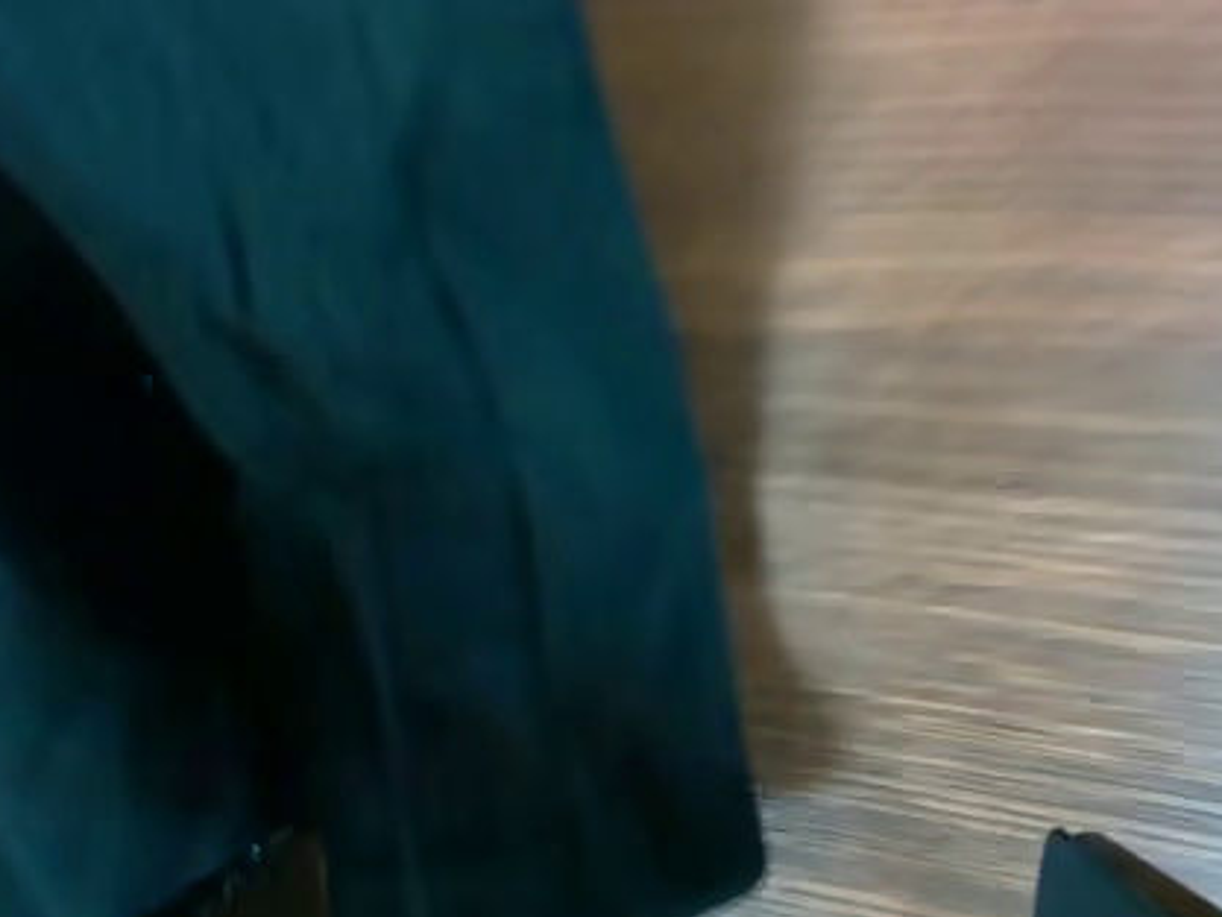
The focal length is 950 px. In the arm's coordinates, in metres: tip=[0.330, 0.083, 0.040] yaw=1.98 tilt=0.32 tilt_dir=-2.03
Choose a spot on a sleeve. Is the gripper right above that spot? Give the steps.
Sleeve: pixel (467, 514)
Going straight down, the gripper lands at: (777, 697)
Offset right in the picture ≈ -0.048 m
Offset up in the picture ≈ 0.026 m
Picture right, in the arm's axes = (cos(yaw), sin(yaw)) = (cos(1.98), sin(1.98)) = (-0.398, 0.917)
Picture up, in the arm's axes = (-sin(yaw), cos(yaw)) = (-0.917, -0.398)
Move = offset right × picture right + offset up × picture up = -0.048 × (-0.398, 0.917) + 0.026 × (-0.917, -0.398) = (-0.005, -0.054) m
New position = tip + move = (0.330, 0.083) + (-0.005, -0.054) = (0.325, 0.029) m
Length of the move = √((-0.005)² + (-0.054)²) = 0.054 m
Lined up (within 0.02 m)? 0.054 ≥ 0.02, so no
